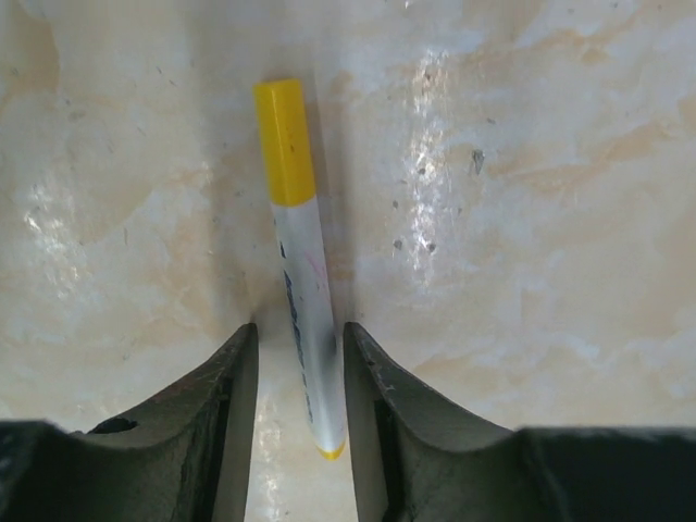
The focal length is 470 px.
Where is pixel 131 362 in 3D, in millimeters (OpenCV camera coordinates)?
(-72, 34, 150)

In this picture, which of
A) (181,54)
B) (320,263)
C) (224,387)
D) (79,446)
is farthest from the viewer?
(320,263)

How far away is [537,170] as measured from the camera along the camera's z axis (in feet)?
0.440

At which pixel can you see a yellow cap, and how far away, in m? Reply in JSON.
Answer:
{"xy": [287, 147], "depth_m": 0.117}

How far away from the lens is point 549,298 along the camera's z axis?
6.00 inches

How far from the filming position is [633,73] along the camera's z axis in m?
0.125

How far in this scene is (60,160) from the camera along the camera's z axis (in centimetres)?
12.1

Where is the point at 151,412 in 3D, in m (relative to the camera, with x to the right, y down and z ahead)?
(-0.033, 0.025, 0.076)

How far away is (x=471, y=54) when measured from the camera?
0.392 ft

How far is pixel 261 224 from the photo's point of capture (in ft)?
0.439

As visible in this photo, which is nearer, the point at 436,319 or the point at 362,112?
the point at 362,112

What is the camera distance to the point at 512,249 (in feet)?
0.472

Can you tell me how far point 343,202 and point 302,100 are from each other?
3.0 cm

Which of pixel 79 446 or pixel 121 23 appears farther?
pixel 121 23

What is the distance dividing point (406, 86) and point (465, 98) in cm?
1.6

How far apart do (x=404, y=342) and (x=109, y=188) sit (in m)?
0.101

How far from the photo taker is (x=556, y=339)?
0.159m

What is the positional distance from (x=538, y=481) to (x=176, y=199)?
0.118 meters
